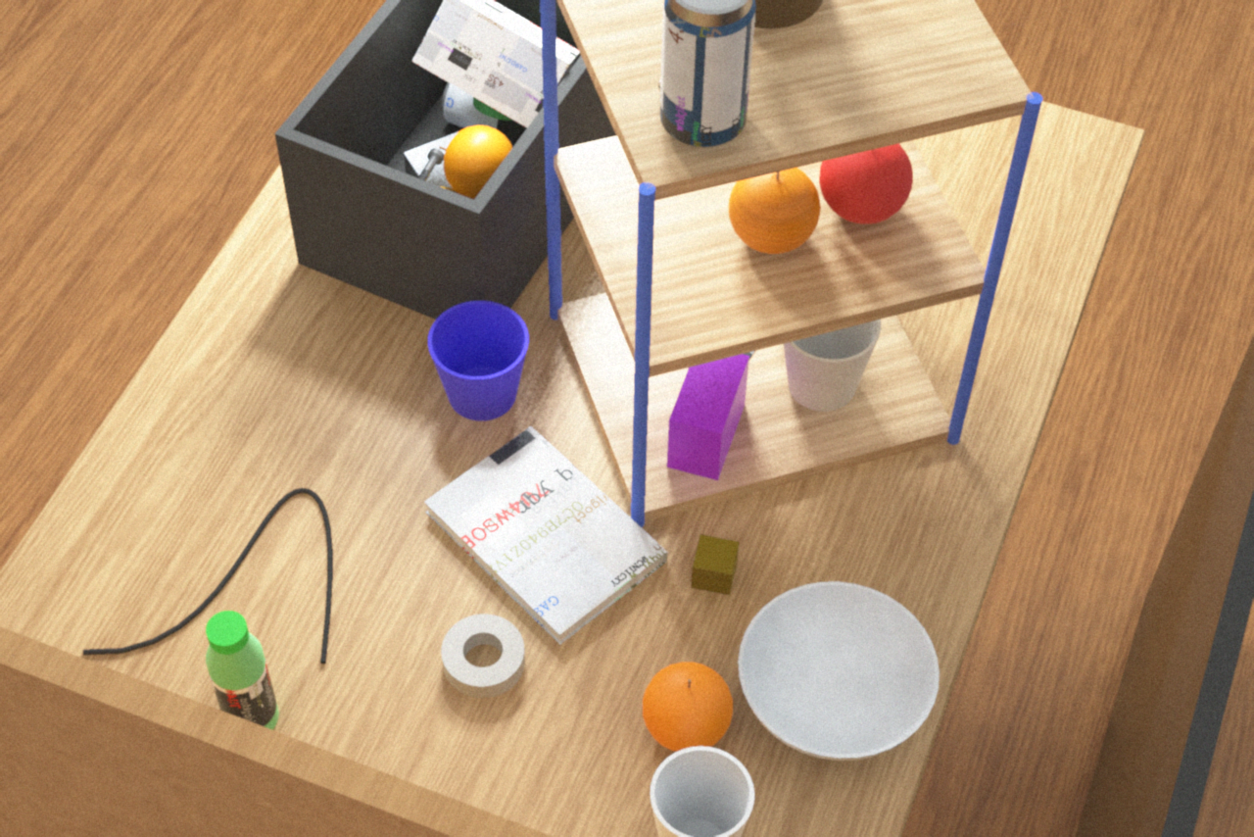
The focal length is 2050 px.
Give the depth of the block at 707,416 relative to the camera. I need it in m. Just the number.
Answer: 1.69
What's the distance from my viewpoint to the bowl at 838,670 (m)? Just the number.
Answer: 1.64
How far back from the lens is the cup at 479,353 (m)? Just the number.
Answer: 1.80
Pick the farther one: the point at 494,168 or the point at 1009,666.
Answer: point at 1009,666
The point at 9,738 and the point at 667,313: which of them is farther from the lens?
Answer: point at 667,313
Out of the point at 399,807 and the point at 345,87, which one is the farther away?
Answer: point at 345,87
